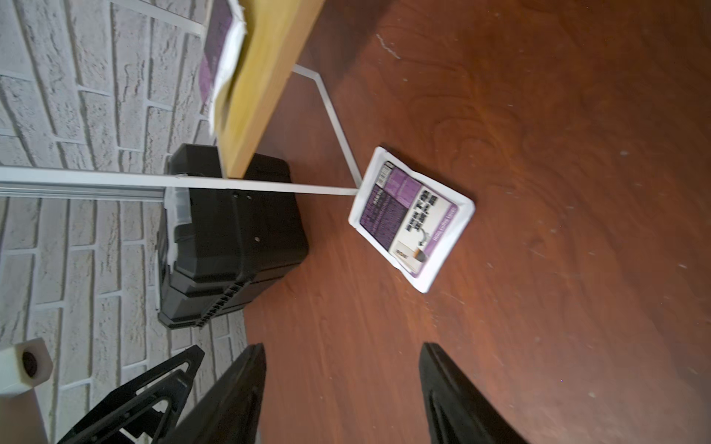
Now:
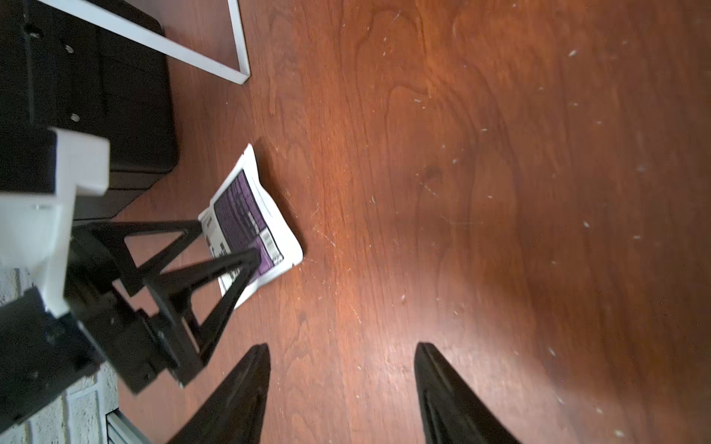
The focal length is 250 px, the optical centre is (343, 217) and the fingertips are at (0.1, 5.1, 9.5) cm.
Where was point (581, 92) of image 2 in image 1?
[641, 176]
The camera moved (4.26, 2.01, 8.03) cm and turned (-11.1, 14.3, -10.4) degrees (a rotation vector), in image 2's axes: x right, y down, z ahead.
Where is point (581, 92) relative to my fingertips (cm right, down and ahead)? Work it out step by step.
Match in image 1: (641, 176)
Lens distortion: small
With the camera's turn undone = (641, 176) rotated by (11.1, -14.3, 10.4) degrees = (534, 179)
Disparity in y = 179 - 92 = 87 px
Pixels from centre = 179 - 217 = -38 px
Depth = (focal length * move down - pixels from centre * move ahead) / disparity = (250 * 2.01 - (-38) * 8.03) / 87 = (502.5 - (-305.14)) / 87 = 807.64 / 87 = 9.3 cm
Right of the camera ~ 8.9 cm
Down from the camera ~ -4.4 cm
From the fingertips = (right, down, depth) - fingertips = (8.9, -4.4, 9.3) - (0.1, 5.1, 9.5) = (8.8, -9.5, -0.2) cm
Is that point where the fingertips would close? no
